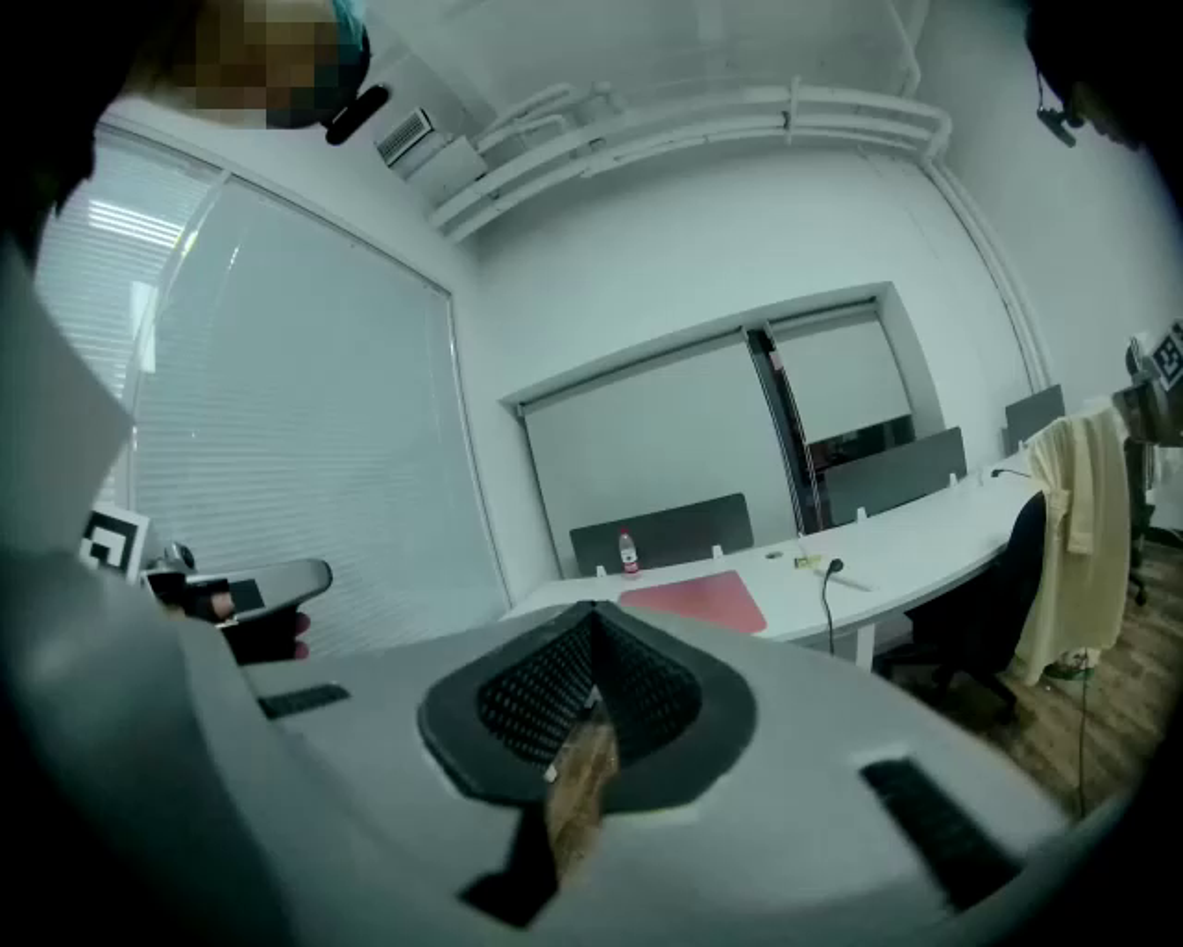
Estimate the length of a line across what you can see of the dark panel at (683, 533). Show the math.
Real size ≈ 82.8 cm
Opposite edges: (575, 557), (749, 519)
Size in pixels = √((749 − 575)² + (557 − 519)²) = 178 px
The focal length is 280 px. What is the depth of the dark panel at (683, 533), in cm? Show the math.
Depth = focal length × real size / size in pixels = 280 × 82.8 / 178 = 130.2 cm
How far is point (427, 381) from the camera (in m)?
1.118
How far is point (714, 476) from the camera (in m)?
1.308
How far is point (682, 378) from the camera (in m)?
1.350
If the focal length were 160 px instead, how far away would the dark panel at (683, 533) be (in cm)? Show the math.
Depth = focal length × real size / size in pixels = 160 × 82.8 / 178 = 74.4 cm
